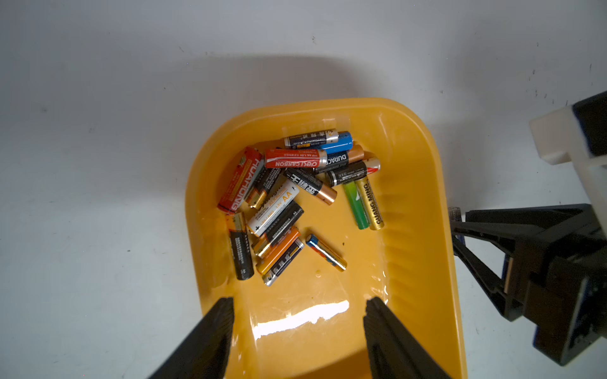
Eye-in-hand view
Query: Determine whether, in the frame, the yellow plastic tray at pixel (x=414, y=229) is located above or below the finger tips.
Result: above
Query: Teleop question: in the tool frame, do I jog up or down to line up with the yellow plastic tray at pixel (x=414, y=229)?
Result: down
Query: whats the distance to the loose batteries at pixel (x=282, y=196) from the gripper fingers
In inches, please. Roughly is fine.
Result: roughly 3 in
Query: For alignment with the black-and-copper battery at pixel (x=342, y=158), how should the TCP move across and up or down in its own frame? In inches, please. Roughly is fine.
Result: 1 in right / 1 in up
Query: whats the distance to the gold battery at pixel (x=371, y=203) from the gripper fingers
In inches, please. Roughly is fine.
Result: roughly 5 in
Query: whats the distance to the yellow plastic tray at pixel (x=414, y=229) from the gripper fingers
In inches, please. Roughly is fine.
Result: roughly 5 in
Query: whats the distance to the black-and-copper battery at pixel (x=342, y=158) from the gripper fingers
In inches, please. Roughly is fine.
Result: roughly 5 in
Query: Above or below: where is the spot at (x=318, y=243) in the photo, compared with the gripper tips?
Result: above
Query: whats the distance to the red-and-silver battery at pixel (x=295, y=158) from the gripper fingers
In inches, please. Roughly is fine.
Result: roughly 4 in
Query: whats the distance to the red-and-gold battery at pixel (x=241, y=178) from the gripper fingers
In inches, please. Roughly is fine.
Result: roughly 4 in
